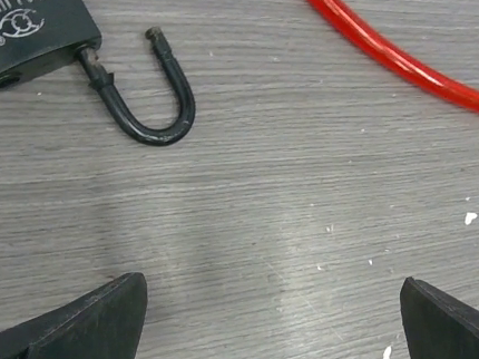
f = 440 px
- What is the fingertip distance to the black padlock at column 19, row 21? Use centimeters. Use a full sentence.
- From the fingertips, the distance to the black padlock at column 19, row 21 comes to 14.4 cm.
